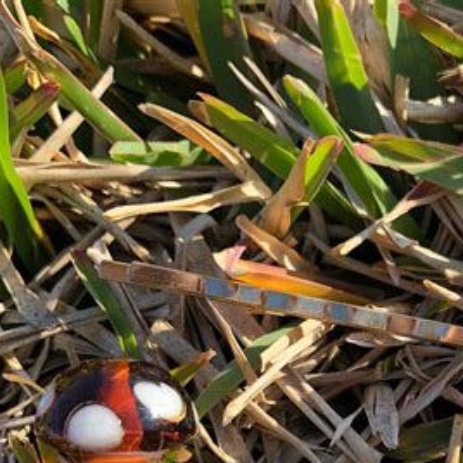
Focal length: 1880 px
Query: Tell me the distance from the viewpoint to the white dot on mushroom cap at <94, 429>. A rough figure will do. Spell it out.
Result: seven inches
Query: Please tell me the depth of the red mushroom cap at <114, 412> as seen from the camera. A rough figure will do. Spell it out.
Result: seven inches
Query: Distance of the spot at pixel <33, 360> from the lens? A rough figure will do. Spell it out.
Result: eight inches
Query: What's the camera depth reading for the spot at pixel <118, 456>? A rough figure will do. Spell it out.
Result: seven inches
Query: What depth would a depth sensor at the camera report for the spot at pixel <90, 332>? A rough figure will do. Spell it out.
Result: eight inches
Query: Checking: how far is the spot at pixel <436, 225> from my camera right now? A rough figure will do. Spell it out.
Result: eight inches
